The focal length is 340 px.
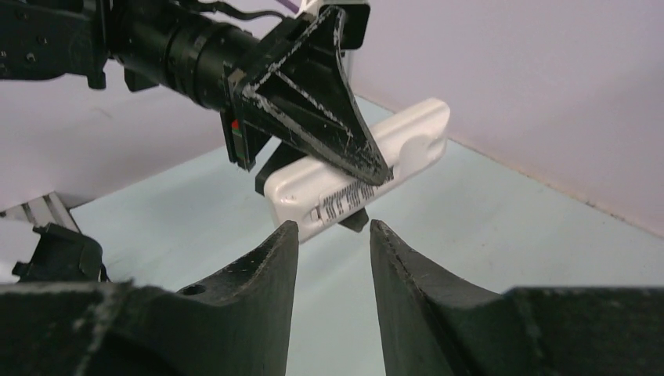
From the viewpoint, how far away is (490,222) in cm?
59.4

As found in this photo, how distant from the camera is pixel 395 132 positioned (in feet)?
0.64

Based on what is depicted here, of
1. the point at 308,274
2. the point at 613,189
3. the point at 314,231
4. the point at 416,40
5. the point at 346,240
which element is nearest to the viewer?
the point at 314,231

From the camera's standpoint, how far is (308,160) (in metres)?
0.18

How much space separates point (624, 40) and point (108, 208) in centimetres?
89.5

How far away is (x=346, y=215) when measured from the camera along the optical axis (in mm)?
195

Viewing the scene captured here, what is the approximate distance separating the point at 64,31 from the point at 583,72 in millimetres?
725

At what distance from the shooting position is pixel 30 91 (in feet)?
1.66

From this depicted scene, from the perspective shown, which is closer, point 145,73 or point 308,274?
point 145,73

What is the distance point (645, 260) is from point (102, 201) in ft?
3.02

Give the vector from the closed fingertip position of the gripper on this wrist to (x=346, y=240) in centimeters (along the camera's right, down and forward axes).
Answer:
(1.9, 6.5, 39.7)

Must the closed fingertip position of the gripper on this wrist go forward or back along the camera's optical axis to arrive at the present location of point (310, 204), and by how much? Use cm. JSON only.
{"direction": "forward", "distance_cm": 2.5}

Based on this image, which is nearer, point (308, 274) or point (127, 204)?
point (308, 274)

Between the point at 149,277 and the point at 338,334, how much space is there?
0.28m

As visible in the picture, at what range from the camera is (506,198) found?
0.65m

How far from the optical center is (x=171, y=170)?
65.6 cm

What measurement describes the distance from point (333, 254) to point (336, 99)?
366mm

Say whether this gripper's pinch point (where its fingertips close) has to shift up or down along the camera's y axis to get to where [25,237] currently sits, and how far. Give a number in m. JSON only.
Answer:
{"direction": "down", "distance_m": 0.028}

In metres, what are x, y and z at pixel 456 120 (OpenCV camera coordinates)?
(0.291, -0.165, 0.799)

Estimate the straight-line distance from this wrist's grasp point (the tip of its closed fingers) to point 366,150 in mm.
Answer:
49

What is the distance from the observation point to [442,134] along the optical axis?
0.21 metres

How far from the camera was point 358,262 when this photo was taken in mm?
513

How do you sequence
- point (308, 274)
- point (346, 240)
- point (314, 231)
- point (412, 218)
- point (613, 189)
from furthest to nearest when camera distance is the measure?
point (613, 189) → point (412, 218) → point (346, 240) → point (308, 274) → point (314, 231)

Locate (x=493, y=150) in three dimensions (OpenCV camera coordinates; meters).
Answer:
(0.363, -0.088, 0.766)

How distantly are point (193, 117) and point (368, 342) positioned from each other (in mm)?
575

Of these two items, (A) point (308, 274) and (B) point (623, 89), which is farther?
(B) point (623, 89)

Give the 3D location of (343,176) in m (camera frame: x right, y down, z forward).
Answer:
(0.005, -0.007, 0.180)
